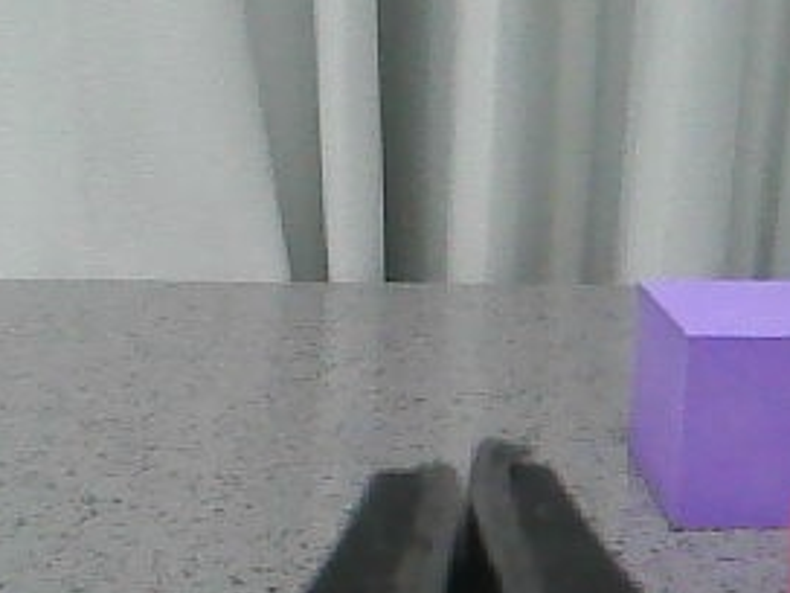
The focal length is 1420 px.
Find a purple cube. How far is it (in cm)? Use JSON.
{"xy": [762, 396], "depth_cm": 41.1}
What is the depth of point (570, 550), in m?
0.102
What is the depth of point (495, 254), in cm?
68.6
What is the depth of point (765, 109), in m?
0.707
